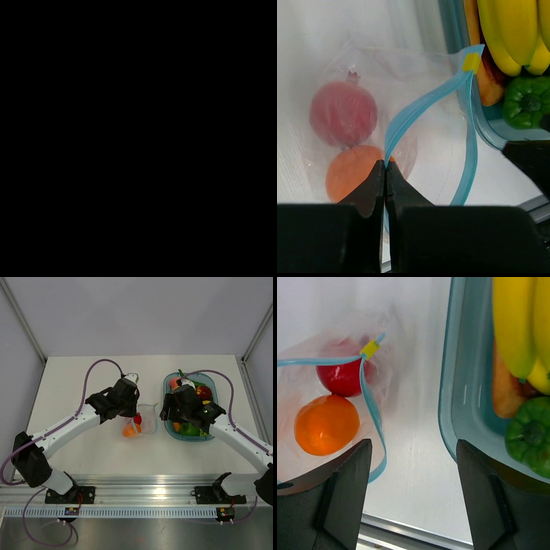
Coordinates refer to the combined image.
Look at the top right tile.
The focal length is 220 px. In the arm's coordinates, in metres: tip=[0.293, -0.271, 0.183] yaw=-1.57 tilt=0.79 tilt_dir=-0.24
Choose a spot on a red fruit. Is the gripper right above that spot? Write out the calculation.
Red fruit: pixel (343, 112)
Where the gripper would land: (362, 140)
Offset right in the picture ≈ -0.025 m
Offset up in the picture ≈ 0.036 m
Picture right, in the arm's axes = (cos(yaw), sin(yaw)) = (cos(-1.57), sin(-1.57)) = (0.001, -1.000)
Picture up, in the arm's axes = (-sin(yaw), cos(yaw)) = (1.000, 0.001)
Move = offset right × picture right + offset up × picture up = -0.025 × (0.001, -1.000) + 0.036 × (1.000, 0.001) = (0.036, 0.025) m
New position = tip + move = (0.293, -0.271) + (0.036, 0.025) = (0.329, -0.246) m
Distance to move = √(0.036² + 0.025²) = 0.044 m
Lined up (within 0.02 m)? 0.044 ≥ 0.02, so no
